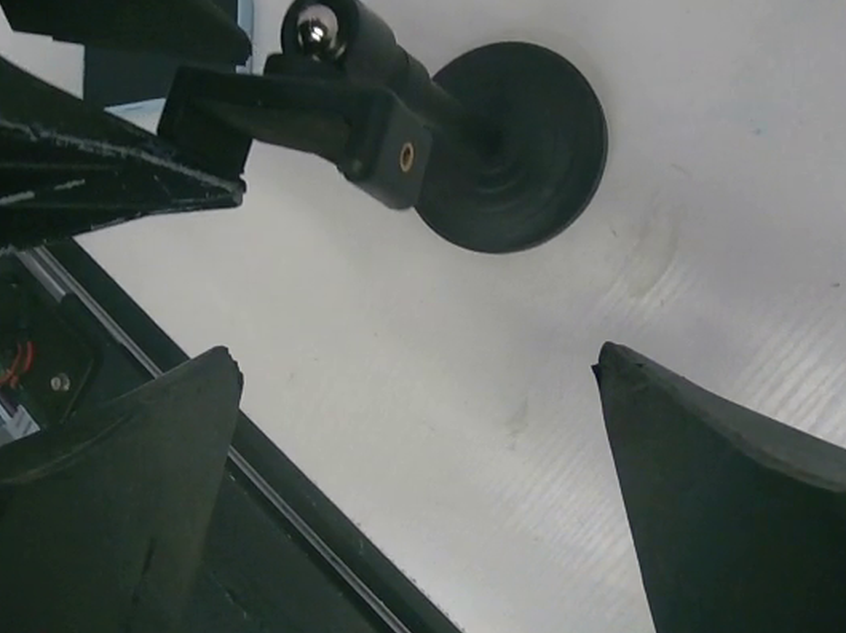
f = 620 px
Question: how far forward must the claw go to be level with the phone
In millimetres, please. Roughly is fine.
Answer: 317 mm

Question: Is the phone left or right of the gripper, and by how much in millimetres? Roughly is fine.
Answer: 217 mm to the left

